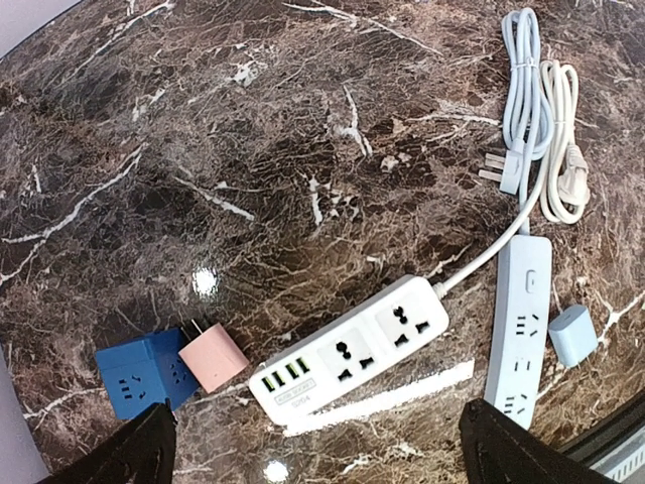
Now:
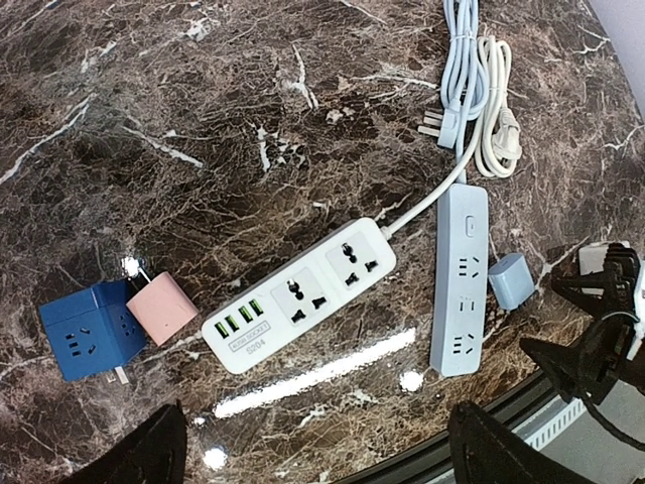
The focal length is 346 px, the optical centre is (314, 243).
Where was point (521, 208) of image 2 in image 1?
[589, 253]
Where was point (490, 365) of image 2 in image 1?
[544, 421]
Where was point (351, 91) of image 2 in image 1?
[407, 134]
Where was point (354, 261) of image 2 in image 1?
[404, 322]
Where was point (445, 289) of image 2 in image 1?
[501, 348]
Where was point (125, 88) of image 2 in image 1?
[175, 137]
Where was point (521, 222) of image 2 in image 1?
[588, 269]
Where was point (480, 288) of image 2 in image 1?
[537, 348]
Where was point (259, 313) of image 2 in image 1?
[306, 370]
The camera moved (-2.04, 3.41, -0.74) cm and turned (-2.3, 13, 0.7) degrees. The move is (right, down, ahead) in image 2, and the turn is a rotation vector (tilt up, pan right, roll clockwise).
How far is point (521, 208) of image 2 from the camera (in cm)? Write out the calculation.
Same point in image 1: (589, 253)
Lens distortion: too large to triangulate
Depth ≈ 33.2 cm
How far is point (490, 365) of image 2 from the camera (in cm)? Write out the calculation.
Same point in image 1: (544, 421)
Lens distortion: too large to triangulate
Depth ≈ 31.9 cm
